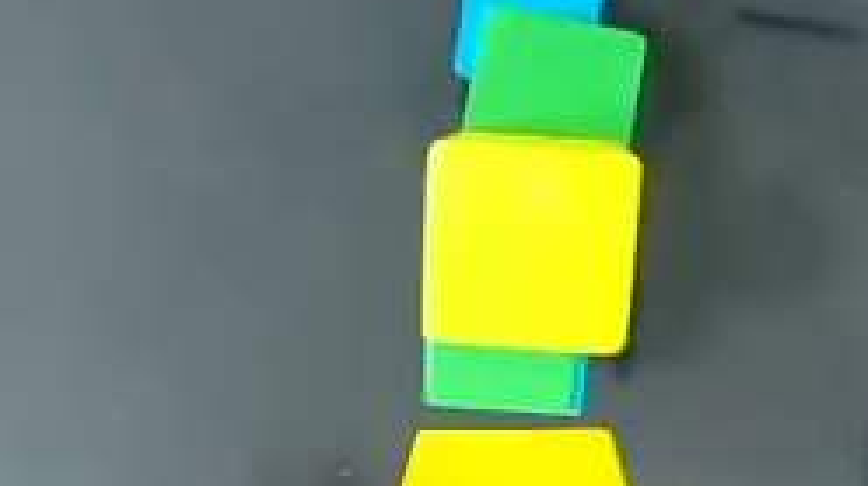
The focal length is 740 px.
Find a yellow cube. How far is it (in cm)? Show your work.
Position in the image: (530, 218)
Endpoints: (520, 349), (537, 136)
Apparent size = √((537 − 520)² + (349 − 136)²) = 214 px
Physical size ≈ 3.1 cm
Depth = focal length × physical size / apparent size = 740 × 3.1 / 214 = 10.7 cm
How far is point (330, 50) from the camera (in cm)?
18.7
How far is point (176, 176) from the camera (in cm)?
19.5
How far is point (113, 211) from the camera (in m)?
0.198
